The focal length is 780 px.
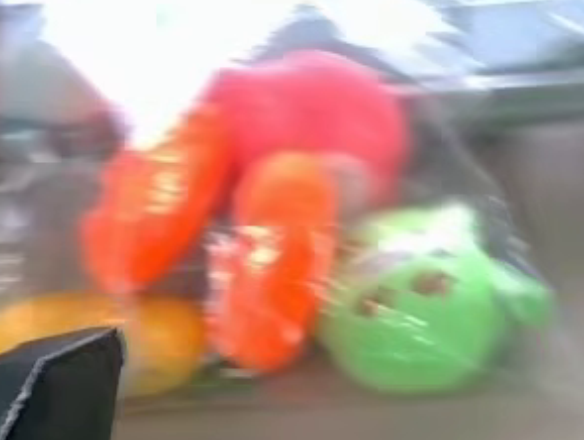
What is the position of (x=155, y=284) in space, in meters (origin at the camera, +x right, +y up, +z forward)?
(-0.051, -0.024, 0.291)

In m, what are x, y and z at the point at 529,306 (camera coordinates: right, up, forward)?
(0.091, -0.033, 0.296)

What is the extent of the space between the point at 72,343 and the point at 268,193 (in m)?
0.217

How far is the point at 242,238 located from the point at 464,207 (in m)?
0.095

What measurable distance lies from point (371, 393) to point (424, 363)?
2.3 centimetres

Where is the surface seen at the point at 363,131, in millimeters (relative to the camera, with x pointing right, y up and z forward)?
(28, 34, 317)

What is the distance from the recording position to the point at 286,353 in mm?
281

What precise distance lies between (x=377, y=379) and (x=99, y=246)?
11.3 centimetres

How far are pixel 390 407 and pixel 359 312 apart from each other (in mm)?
37

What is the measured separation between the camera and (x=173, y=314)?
28.8cm

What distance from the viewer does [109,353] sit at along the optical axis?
0.095 meters

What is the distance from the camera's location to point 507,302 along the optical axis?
0.955ft

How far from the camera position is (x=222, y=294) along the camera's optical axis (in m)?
0.286

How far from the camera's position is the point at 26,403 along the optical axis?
0.228 feet

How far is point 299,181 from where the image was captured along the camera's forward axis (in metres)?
0.302

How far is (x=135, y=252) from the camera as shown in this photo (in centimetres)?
28.5

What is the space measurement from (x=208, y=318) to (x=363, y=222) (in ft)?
0.234

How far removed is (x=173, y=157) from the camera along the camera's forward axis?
0.297m
